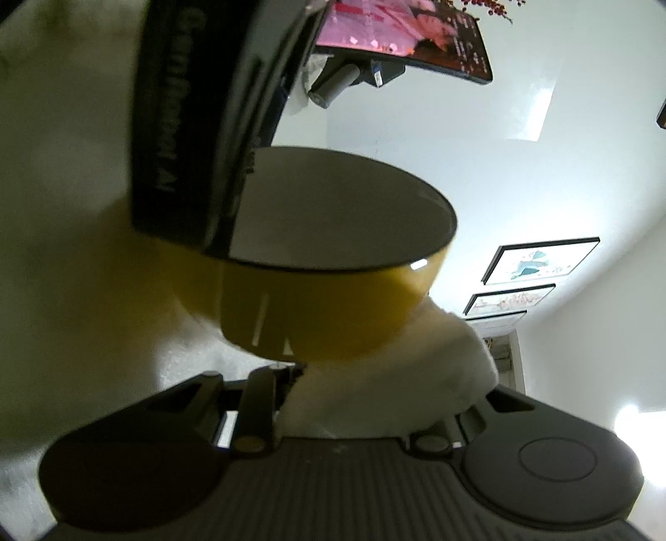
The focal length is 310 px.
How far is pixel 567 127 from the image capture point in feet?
2.662

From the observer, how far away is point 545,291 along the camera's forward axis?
224.9cm

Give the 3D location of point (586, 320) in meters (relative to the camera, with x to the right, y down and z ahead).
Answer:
(2.271, 0.395, 2.235)

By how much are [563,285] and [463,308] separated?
0.934 m

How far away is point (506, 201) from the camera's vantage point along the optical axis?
1.239m

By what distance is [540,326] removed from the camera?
120.85 inches

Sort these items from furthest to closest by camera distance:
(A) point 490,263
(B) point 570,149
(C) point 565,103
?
(A) point 490,263, (B) point 570,149, (C) point 565,103

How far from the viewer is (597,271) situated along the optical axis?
189.3cm

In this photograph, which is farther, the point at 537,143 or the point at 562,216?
the point at 562,216

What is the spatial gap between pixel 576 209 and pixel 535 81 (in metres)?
0.866

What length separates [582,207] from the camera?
121.9 cm

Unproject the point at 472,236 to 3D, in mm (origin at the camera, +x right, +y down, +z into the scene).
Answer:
(669, -215, 1511)

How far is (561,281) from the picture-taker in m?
2.073

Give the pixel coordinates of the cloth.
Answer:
(396, 366)

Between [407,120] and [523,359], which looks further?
[523,359]

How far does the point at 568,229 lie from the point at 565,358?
1.990 metres

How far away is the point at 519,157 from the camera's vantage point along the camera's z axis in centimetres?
99.1

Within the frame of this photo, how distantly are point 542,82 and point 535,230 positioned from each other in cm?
93.6
